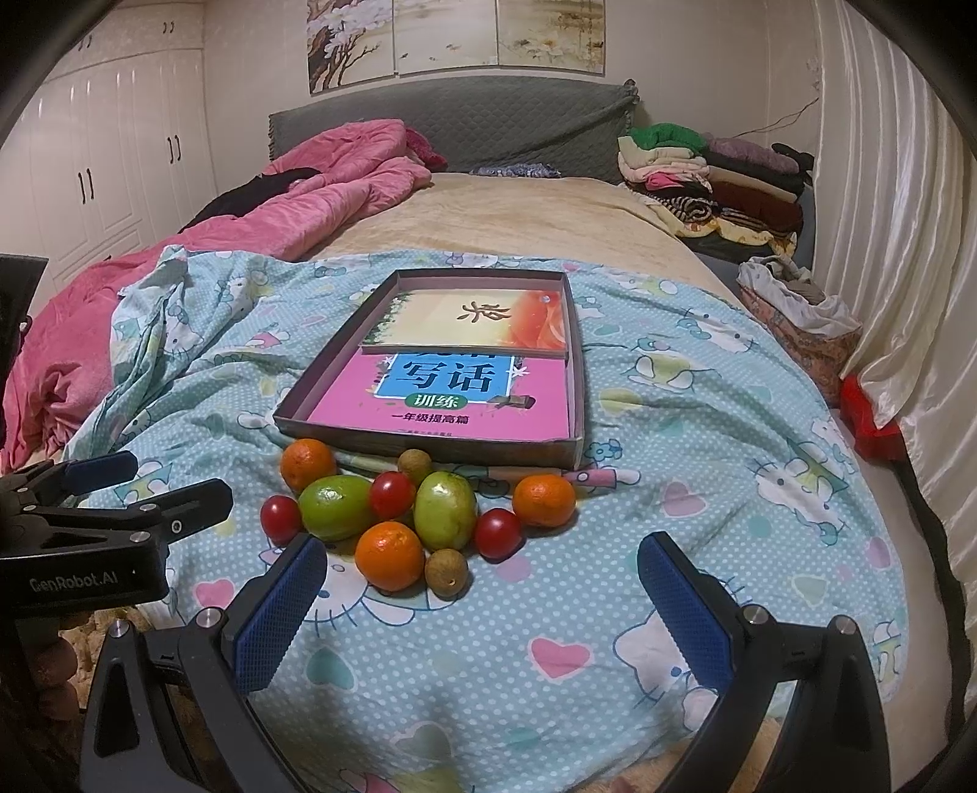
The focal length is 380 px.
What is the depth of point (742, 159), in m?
1.039
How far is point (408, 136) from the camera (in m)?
1.478
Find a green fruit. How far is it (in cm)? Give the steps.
Location: (446, 510)
Edge pixels: (414, 511), (477, 511)
Size in the image = 477 - 414 = 63 px
True size: about 3.7 cm
Distance = focal length * true size / size in the image = 380 * 3.7 / 63 = 22.3 cm
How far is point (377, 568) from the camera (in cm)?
19.0
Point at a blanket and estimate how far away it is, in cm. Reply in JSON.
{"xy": [354, 150], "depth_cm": 130.2}
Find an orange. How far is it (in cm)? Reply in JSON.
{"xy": [388, 549], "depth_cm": 19.3}
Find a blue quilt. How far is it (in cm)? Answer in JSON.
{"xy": [544, 681], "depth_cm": 15.5}
